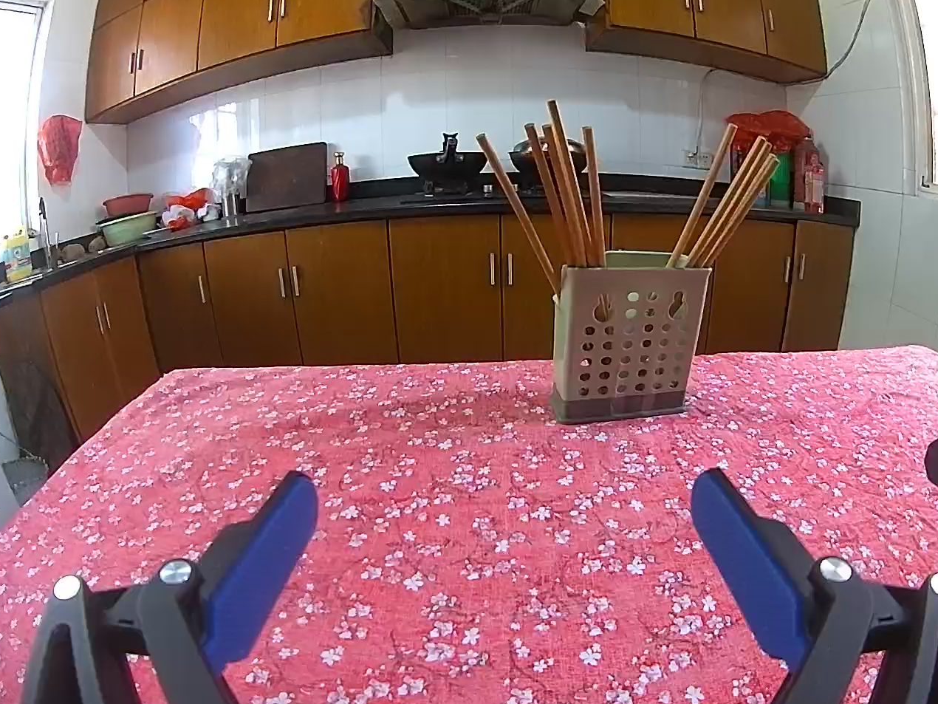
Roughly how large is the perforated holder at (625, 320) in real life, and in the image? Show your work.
Actual size ≈ 15.3 cm
Opposite edges: (628, 417), (634, 252)
Size in pixels = sqrt((634 - 628)^2 + (417 - 252)^2) = 165 px
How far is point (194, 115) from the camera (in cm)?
169.8
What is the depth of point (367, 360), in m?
1.60
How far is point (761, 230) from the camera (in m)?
1.49
